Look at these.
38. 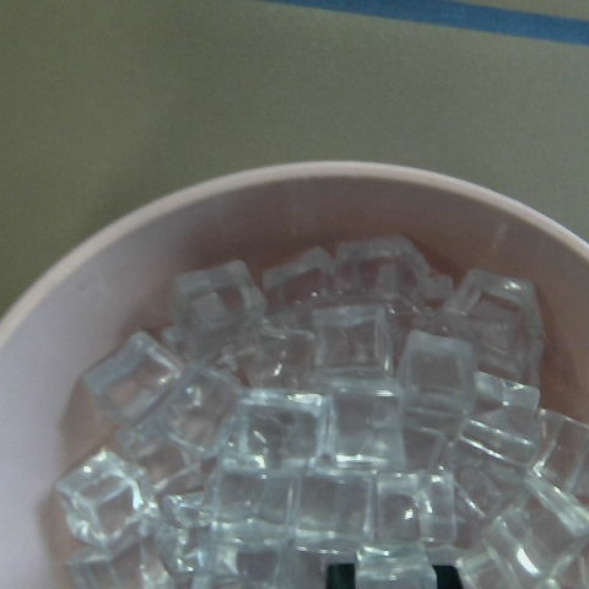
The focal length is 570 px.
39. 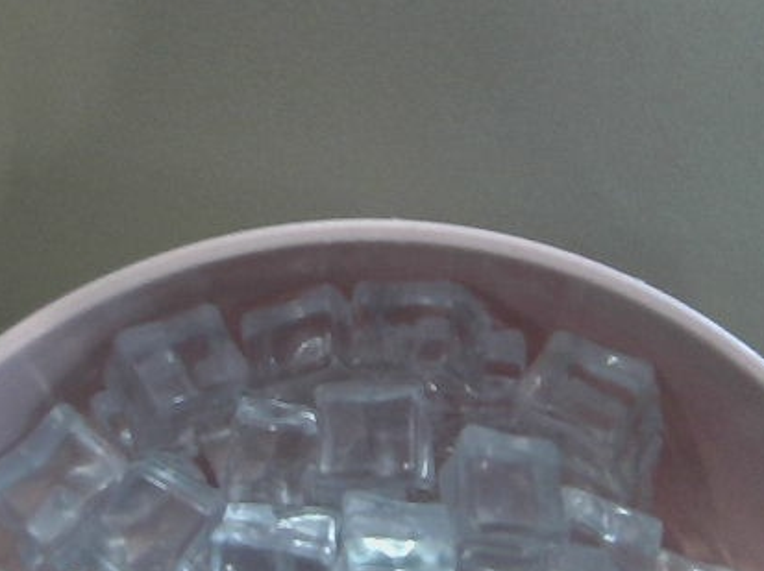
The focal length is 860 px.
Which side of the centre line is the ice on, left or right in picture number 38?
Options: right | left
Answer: left
